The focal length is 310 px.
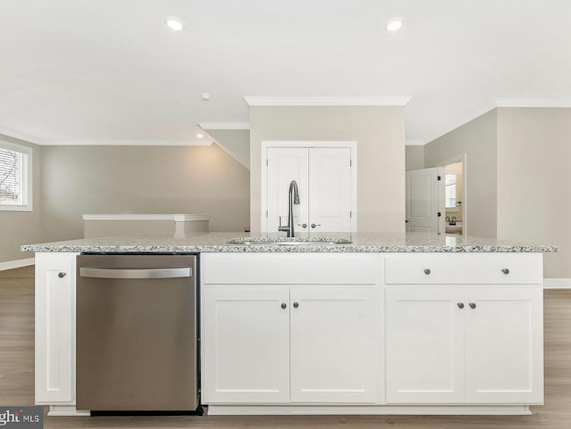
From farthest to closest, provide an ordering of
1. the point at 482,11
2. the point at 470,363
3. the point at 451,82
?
1. the point at 451,82
2. the point at 482,11
3. the point at 470,363

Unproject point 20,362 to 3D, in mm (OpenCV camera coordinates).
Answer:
(-1890, 1054, 2254)

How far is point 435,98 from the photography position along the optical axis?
400 centimetres

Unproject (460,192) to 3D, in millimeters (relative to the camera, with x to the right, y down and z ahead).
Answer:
(4336, -549, 7465)

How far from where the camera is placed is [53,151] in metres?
6.83

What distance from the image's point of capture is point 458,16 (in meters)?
2.30

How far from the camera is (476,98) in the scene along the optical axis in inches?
158

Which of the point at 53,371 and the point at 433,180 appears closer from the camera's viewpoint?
the point at 53,371

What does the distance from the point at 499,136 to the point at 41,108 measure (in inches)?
257

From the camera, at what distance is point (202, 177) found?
6801 mm

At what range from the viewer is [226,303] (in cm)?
150

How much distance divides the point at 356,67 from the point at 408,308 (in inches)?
102

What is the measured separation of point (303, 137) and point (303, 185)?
2.12ft

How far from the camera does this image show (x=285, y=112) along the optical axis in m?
4.11

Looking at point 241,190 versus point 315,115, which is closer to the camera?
point 315,115

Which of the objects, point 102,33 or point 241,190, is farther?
point 241,190

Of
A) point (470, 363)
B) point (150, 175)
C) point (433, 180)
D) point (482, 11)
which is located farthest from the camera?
point (150, 175)

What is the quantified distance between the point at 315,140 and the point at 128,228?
3542 millimetres

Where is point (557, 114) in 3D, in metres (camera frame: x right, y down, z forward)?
(3.72, -1.37, 4.07)

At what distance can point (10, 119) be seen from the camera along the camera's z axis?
17.0 ft

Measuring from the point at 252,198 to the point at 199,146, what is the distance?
3.30 meters

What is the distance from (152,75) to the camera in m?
3.45

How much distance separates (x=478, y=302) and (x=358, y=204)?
2692 millimetres
